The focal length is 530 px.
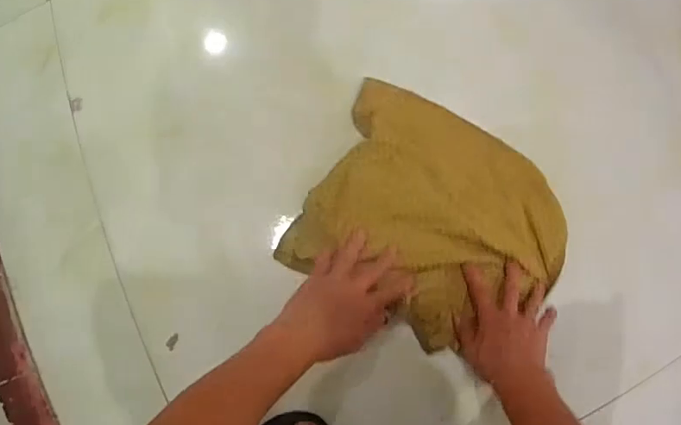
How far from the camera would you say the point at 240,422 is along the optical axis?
38.1cm

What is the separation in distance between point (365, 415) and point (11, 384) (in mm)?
424

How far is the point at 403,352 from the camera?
0.601 meters

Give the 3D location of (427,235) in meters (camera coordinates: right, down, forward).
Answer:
(0.099, 0.026, 0.599)

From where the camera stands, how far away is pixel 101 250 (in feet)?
1.938

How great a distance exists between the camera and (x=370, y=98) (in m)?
0.609

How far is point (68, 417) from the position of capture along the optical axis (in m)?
0.566

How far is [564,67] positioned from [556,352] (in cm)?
38.2

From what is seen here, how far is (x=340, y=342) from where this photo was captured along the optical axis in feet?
1.622

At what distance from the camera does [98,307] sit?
0.582 metres

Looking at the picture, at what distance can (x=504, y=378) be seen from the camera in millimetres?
473

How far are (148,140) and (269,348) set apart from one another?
30.6 centimetres

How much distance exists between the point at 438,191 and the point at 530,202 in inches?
4.67

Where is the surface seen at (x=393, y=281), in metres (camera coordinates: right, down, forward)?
(0.057, 0.075, 0.571)

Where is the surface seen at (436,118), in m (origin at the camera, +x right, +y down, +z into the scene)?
(0.116, -0.114, 0.627)

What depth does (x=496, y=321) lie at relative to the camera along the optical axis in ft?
1.748
